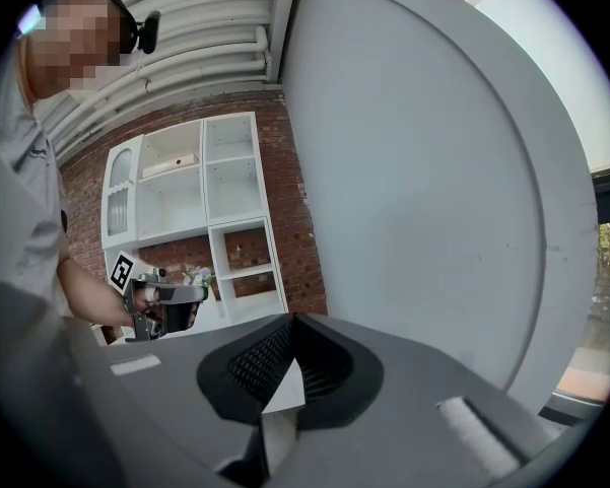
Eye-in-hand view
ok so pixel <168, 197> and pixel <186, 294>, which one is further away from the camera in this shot Pixel <168, 197> is farther.
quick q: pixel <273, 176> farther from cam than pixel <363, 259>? Yes
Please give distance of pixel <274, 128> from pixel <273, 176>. About 43.3 centimeters.
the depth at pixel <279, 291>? 71.7 centimeters from the camera.
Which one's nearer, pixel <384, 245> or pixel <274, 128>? Should be pixel <384, 245>.
